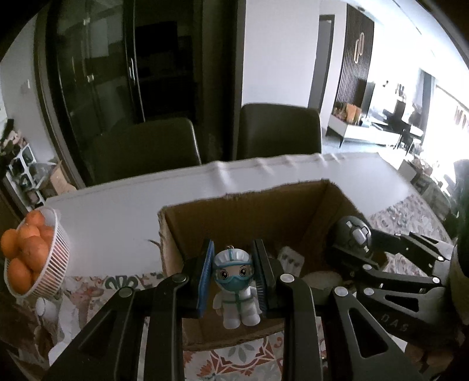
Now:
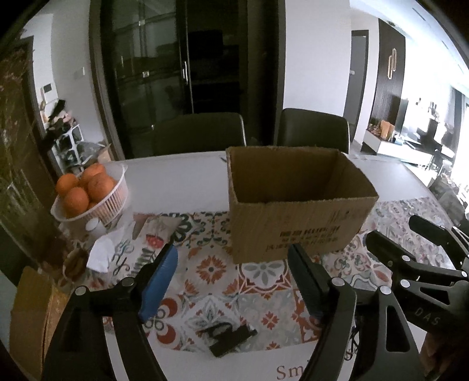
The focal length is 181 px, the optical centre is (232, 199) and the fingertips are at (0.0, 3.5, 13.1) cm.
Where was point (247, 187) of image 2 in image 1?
[200, 242]
